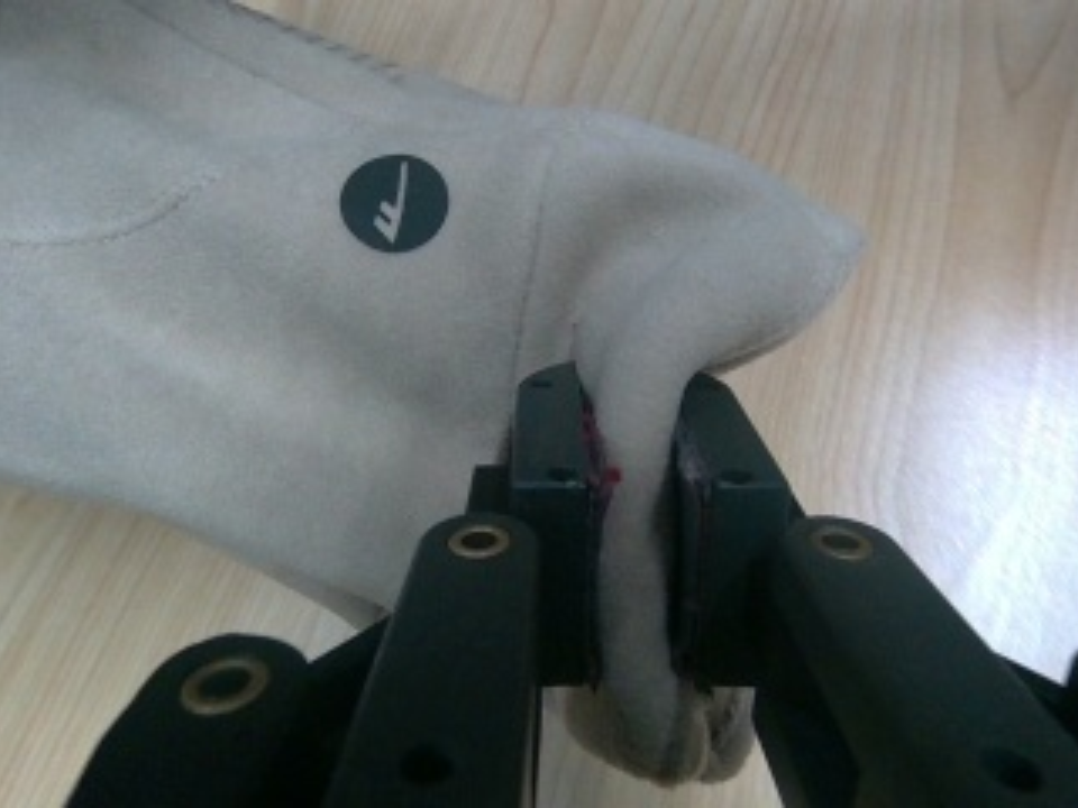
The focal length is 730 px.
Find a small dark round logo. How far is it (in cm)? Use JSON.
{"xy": [392, 193], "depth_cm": 12.2}
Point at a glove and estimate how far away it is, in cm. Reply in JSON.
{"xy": [224, 257], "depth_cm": 11.9}
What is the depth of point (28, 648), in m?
0.186
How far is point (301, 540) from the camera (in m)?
0.103
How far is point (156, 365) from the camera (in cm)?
11.4
